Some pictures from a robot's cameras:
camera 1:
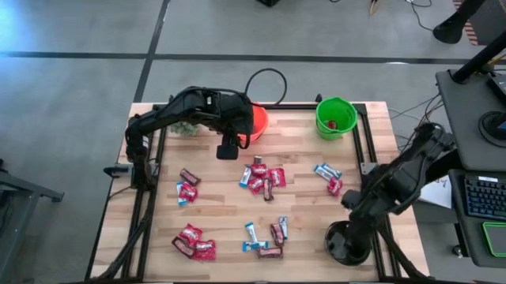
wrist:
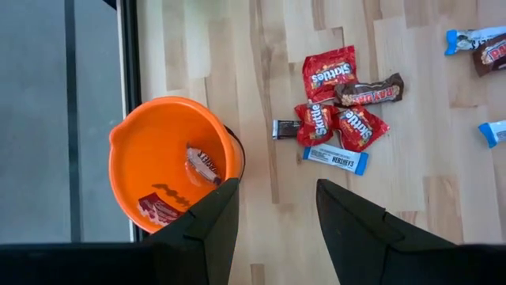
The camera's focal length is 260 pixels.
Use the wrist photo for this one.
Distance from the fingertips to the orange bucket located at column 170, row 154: 32.8 centimetres.
